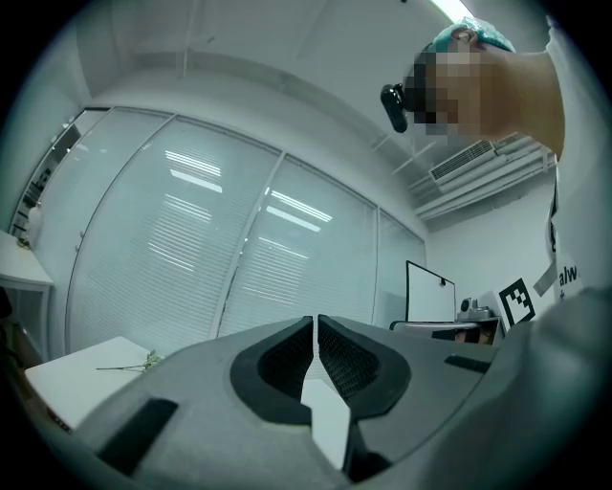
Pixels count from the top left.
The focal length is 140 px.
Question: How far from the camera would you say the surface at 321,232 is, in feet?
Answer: 3.5 ft

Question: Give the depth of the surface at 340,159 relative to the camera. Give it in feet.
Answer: 4.5 ft

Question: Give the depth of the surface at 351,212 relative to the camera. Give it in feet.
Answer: 4.1 ft

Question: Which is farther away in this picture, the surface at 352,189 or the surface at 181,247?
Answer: the surface at 352,189

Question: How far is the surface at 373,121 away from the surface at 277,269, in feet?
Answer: 6.6 ft

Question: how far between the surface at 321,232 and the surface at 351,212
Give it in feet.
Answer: 1.3 ft

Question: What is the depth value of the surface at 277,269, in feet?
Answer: 2.8 ft

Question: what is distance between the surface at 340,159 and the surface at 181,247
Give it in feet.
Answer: 5.1 ft

